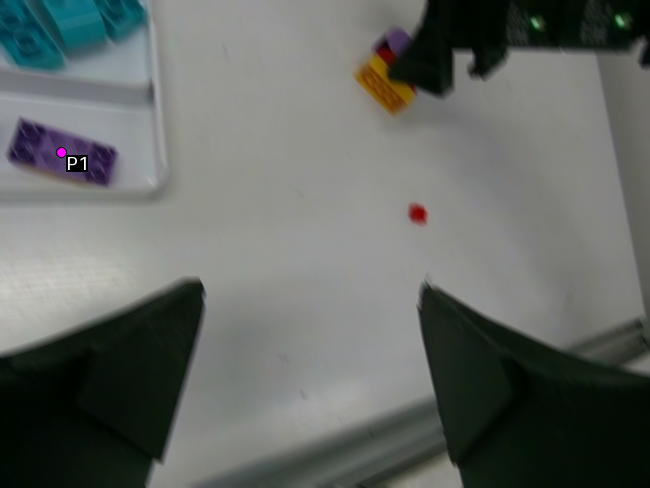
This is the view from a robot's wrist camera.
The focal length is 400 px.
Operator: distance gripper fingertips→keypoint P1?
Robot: 0.245 m
